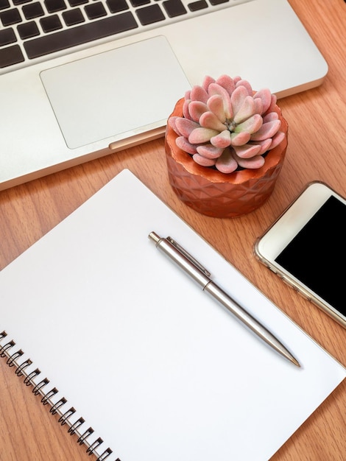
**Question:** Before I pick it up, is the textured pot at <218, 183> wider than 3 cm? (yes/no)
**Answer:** yes

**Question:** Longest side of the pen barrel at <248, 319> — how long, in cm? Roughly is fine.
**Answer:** About 8 cm, I think.

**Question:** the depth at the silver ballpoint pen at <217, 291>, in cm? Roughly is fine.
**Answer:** Roughly 49 cm.

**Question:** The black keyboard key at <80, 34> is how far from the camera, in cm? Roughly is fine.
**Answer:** About 56 cm from the camera.

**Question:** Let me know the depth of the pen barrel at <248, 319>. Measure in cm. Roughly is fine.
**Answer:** Around 48 cm.

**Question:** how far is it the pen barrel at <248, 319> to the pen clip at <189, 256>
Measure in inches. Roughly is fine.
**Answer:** Approximately 2 in.

